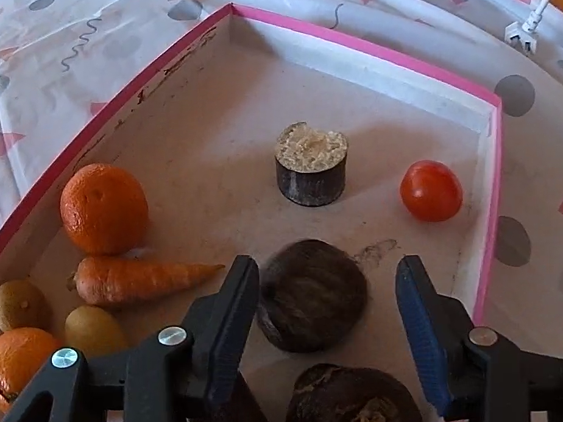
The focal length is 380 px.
On the horizontal interval spanning the centers of the dark round fruit near [312, 287] and the small red tomato near [431, 191], which end, left or right, is the dark round fruit near [312, 287] at?
left
To shove the pink-edged tray near [197, 125] toward the middle of the image, which side of it do you press on, left or right?
left
Trimming the picture strip by strip from its bottom, does the small red tomato near [431, 191] survive longer than the carrot near [109, 282]?
yes
If this photo were turned upside down, would the carrot near [109, 282] show up to the left or right of the dark round fruit near [312, 287]?
right
If this photo were rotated 180 degrees, would the small red tomato near [431, 191] end up to the right or left of the carrot near [109, 282]?
left
